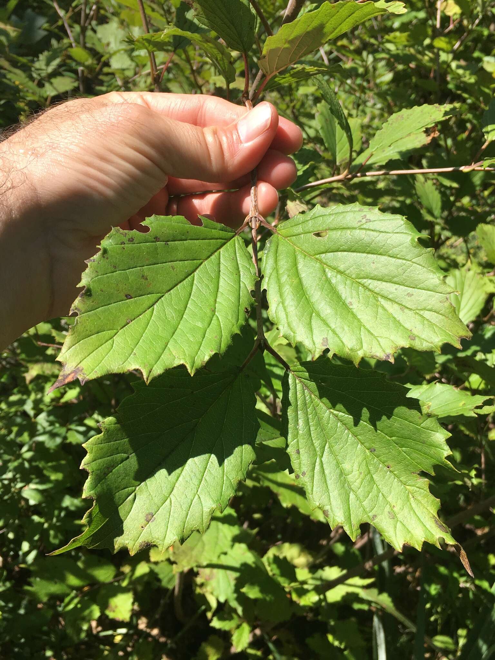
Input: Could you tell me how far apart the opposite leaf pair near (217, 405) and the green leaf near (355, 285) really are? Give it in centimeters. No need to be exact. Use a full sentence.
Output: The segment joining the opposite leaf pair near (217, 405) and the green leaf near (355, 285) has a length of 8 cm.
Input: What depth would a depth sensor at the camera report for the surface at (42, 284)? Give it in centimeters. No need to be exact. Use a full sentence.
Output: In this image, the depth of the surface at (42, 284) is roughly 35 cm.
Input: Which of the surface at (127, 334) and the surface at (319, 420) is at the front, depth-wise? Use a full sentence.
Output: Out of the surface at (127, 334) and the surface at (319, 420), closest to the camera is the surface at (127, 334).
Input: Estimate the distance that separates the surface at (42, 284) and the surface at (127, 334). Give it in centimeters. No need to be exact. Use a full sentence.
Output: The distance of the surface at (42, 284) from the surface at (127, 334) is about 15 cm.
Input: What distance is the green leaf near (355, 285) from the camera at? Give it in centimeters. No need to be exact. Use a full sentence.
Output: The green leaf near (355, 285) has a depth from the camera of 24 cm.
